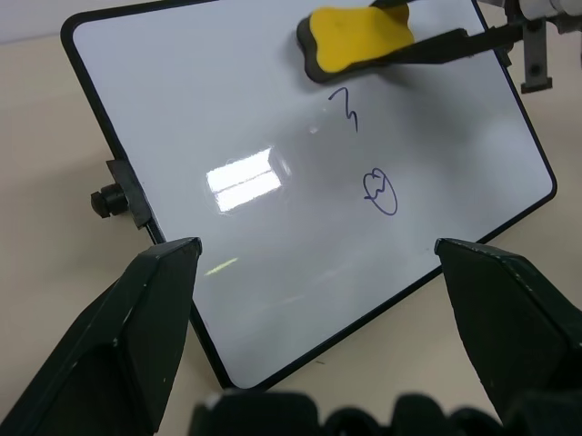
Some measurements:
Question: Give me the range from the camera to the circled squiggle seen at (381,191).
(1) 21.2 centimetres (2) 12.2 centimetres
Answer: 1

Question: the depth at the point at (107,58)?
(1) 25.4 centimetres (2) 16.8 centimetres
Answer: 2

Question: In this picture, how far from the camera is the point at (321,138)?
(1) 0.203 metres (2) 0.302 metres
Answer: 1

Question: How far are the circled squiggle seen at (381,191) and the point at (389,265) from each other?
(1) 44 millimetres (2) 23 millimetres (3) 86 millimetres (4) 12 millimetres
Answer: 1

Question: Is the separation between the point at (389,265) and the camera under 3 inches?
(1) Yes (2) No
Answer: 2

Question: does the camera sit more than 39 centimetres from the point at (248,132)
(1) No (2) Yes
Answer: 1

